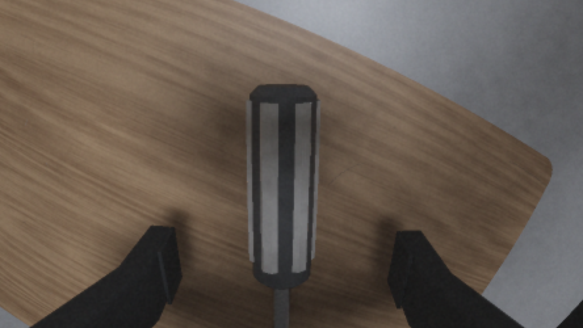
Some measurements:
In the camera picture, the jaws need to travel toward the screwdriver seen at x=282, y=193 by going up.
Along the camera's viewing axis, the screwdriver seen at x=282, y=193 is 121 mm out.
